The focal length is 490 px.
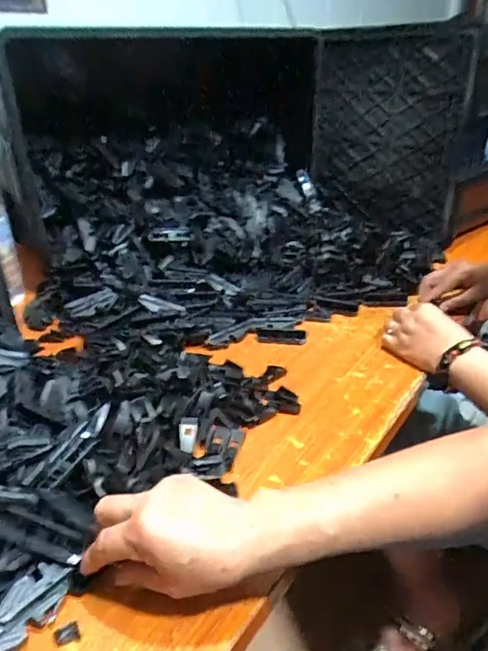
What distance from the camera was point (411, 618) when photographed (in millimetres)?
870

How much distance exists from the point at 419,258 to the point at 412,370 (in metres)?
0.405

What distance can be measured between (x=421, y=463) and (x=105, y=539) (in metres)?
0.239

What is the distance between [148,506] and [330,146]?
38.73 inches

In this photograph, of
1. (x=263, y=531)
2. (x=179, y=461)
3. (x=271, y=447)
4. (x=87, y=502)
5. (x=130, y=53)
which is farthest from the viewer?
(x=130, y=53)

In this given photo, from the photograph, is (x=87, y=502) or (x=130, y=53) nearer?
(x=87, y=502)

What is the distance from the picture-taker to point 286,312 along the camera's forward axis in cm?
76.9

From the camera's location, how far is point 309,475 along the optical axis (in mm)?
498

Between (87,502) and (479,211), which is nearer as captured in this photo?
(87,502)

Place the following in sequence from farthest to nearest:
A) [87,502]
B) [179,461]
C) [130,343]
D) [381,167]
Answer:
[381,167]
[130,343]
[179,461]
[87,502]

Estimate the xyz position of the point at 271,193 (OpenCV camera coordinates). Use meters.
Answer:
(0.061, -0.291, 1.085)

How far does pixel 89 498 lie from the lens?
17.09 inches

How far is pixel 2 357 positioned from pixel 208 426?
0.239 m

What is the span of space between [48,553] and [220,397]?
0.819 feet

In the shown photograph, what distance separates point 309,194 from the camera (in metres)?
1.112

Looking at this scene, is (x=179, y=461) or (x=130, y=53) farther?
(x=130, y=53)

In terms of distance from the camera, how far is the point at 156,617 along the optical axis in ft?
1.212

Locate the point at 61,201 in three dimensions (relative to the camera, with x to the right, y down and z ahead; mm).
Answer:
(-319, -216, 861)

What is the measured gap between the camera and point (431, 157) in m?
1.049

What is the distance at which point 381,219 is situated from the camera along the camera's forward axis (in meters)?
1.042

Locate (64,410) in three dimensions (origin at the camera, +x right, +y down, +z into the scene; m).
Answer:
(-0.191, 0.090, 0.524)

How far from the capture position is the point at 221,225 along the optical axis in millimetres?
957

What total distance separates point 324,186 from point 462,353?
0.642m
